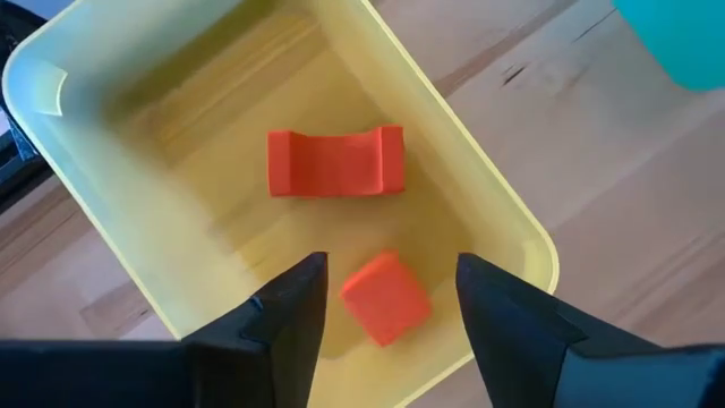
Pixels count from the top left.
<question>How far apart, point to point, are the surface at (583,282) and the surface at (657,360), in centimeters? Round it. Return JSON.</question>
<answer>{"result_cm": 16}</answer>
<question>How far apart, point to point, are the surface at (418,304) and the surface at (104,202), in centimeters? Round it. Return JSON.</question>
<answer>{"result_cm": 14}</answer>
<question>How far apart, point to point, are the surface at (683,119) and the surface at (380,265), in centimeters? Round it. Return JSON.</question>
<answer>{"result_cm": 17}</answer>
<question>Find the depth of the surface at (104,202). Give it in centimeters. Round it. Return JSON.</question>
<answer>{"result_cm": 14}</answer>
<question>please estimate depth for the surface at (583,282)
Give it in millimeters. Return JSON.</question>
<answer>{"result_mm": 187}</answer>
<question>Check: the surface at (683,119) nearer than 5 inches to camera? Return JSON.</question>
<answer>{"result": false}</answer>
